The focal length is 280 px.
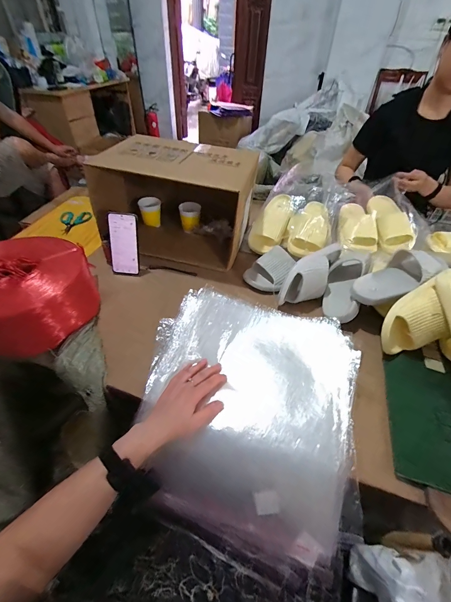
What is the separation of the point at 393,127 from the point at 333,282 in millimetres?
823

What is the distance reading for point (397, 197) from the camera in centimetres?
96.1

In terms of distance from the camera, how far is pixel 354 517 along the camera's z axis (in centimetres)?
40.9

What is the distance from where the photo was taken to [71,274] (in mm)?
555

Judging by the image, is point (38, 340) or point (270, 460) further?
point (38, 340)

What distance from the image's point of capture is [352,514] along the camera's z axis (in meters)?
0.411

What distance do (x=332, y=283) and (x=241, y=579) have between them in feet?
2.101

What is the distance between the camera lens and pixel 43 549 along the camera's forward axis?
0.327 m

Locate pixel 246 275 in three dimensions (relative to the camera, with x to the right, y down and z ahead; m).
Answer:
(0.058, -0.071, 0.765)

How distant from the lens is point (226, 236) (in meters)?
0.884

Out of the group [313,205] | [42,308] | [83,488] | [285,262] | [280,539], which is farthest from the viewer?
[313,205]

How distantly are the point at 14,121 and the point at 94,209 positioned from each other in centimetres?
128.1

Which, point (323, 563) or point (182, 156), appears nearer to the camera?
point (323, 563)

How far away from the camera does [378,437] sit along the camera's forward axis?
0.504m

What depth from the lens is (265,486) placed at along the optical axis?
439 millimetres

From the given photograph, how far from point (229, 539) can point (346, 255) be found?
2.433 ft

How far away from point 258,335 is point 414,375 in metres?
0.351

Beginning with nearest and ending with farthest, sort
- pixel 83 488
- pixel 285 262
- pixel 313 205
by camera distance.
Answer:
pixel 83 488 < pixel 285 262 < pixel 313 205

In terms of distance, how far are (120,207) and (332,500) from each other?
877mm

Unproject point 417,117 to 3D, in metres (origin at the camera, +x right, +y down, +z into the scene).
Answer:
(0.737, -0.704, 1.060)

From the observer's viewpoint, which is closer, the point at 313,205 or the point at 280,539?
the point at 280,539

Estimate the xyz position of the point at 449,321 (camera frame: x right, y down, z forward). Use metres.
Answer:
(0.449, 0.041, 0.551)

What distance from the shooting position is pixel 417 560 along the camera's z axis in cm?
45.3
